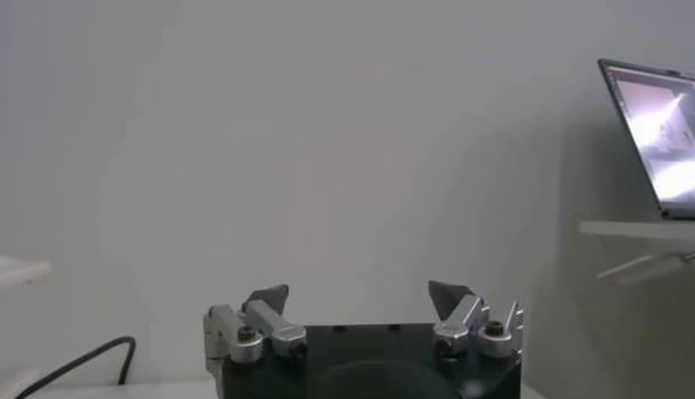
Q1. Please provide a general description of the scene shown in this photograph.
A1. The photograph shows a largely plain, pale grey wall, with a robotic gripper at the bottom edge of the view. A lit screen rests on a light-coloured shelf at the right, and a dark cable curves upward at the lower left. Part of another light-coloured surface is visible at the left edge.

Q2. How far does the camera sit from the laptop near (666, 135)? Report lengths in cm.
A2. approx. 53.1 cm

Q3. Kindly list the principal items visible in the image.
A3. Gripper, lit screen, shelf, dark cable, wall

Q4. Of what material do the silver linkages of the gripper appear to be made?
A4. They appear to be metal.

